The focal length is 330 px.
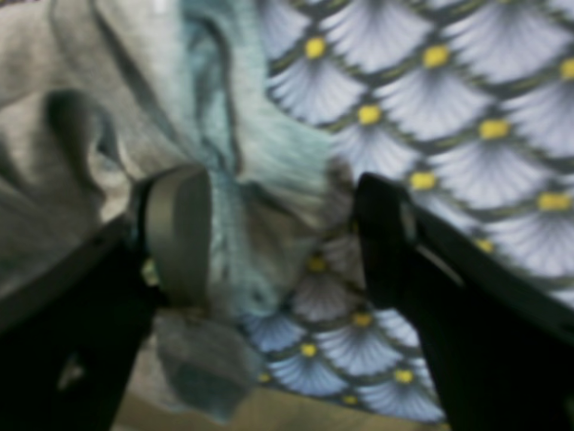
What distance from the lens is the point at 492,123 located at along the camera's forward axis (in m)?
0.106

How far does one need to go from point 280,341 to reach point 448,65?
121 mm

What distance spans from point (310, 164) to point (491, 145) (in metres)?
0.060

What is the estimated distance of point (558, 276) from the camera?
4.37 inches

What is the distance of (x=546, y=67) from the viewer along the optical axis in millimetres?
99

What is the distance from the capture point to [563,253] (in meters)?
0.109

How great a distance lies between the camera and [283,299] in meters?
0.132

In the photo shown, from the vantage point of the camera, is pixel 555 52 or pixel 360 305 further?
pixel 360 305

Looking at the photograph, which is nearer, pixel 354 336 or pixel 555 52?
pixel 555 52

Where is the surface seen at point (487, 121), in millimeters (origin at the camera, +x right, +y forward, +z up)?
(65, 106, 30)

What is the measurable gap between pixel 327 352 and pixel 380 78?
0.354ft

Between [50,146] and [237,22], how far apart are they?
0.080m

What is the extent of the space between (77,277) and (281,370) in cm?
10.6

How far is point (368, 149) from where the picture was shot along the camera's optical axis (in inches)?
4.60

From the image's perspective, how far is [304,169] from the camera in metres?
0.121

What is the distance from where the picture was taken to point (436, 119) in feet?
0.361

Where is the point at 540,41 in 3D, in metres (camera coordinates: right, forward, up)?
(0.076, 0.098, 0.052)

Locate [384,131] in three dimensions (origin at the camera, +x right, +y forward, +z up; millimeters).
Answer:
(34, 114, 29)

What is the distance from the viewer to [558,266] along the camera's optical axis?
0.362ft
